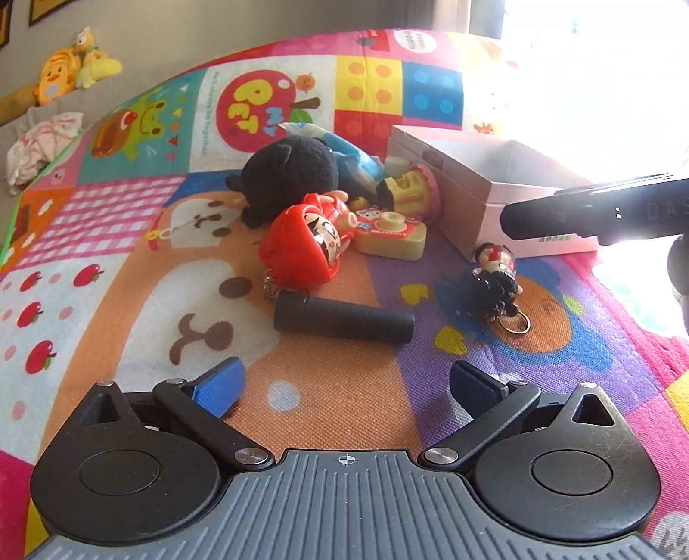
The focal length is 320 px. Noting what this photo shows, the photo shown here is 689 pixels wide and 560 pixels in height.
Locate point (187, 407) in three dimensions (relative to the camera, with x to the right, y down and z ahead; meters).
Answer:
(-0.044, 0.035, 0.078)

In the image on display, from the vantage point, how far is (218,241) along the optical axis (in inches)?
9.73

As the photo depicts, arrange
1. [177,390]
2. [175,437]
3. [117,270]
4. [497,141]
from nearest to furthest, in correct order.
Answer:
1. [175,437]
2. [177,390]
3. [117,270]
4. [497,141]

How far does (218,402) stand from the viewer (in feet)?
0.36

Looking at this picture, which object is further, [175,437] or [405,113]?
[405,113]

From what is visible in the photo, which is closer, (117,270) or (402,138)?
(117,270)

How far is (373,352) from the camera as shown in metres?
0.17

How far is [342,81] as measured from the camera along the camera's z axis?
1.285 ft

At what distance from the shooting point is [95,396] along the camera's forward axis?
7.2 cm

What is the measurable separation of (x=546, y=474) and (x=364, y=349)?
0.415 ft

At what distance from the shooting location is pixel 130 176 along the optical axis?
36.1cm

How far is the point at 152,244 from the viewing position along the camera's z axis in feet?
0.80

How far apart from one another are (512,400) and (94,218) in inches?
16.33

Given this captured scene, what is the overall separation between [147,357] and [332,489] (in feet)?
0.49

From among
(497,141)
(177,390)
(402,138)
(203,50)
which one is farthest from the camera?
(203,50)

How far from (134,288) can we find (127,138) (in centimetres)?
31.6

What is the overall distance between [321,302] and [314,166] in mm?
118

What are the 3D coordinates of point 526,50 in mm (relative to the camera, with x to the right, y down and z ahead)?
(355, -455, 425)

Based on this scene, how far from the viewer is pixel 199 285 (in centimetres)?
20.4

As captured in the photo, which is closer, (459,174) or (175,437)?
(175,437)

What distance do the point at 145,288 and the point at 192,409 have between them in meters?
0.16

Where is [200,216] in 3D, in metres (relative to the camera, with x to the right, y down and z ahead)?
(-0.137, -0.064, 0.282)

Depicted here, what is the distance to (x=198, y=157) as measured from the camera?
1.247 feet
